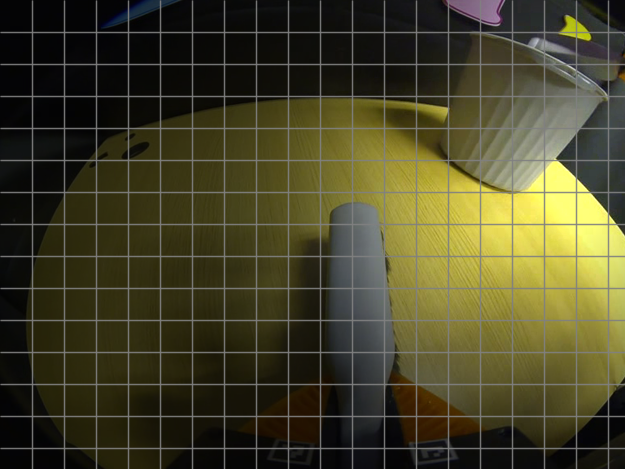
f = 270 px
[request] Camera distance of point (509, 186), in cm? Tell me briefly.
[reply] The scene depth at point (509, 186) is 30.4 cm.
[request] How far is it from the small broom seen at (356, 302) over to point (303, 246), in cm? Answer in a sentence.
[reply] The small broom seen at (356, 302) and point (303, 246) sit about 11.8 cm from each other.
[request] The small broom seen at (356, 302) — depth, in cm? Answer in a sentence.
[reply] From the lens, the small broom seen at (356, 302) is about 12.4 cm away.
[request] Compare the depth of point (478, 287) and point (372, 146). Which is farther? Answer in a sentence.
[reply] Of the pair point (478, 287) and point (372, 146), the one farther out is point (372, 146).
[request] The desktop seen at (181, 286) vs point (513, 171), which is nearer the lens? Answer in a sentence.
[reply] In this photo, of the desktop seen at (181, 286) and point (513, 171), the one closer to the camera is the desktop seen at (181, 286).
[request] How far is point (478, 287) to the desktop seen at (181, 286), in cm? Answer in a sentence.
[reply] In the real scene, point (478, 287) and the desktop seen at (181, 286) are separated by 27.7 cm, point to point.
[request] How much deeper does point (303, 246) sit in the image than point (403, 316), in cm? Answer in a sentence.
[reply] Compared with point (403, 316), point (303, 246) is farther from the lens by 4.1 cm.
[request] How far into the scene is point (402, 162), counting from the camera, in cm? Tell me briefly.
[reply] Along the camera's viewing axis, point (402, 162) is 33.3 cm out.
